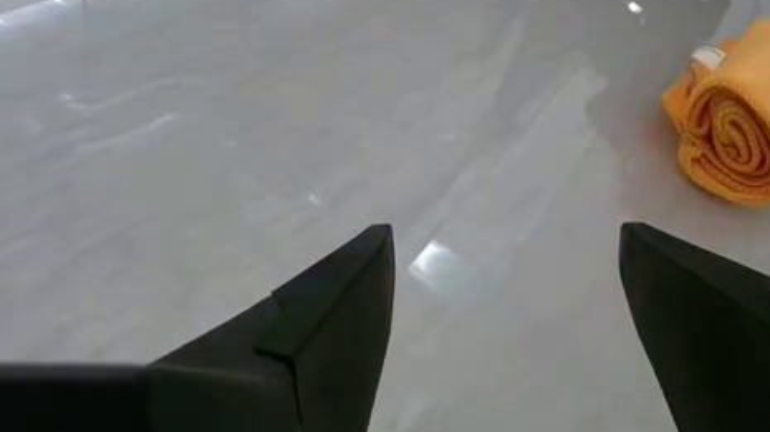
Query: Give the lateral move that would center the gripper on the towel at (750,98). (in cm) Roughly is fine. Format: JSON Positive means right.
Result: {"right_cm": 12}
Query: Give the lateral move that would center the gripper on the small white label. (in cm) Roughly is fine. Format: JSON Count right as positive.
Result: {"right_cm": 11}
Query: How deep is the small white label relative to the fingertips, in the gripper's pointing direction (cm)? Roughly is fine. Format: JSON
Result: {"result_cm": 17}
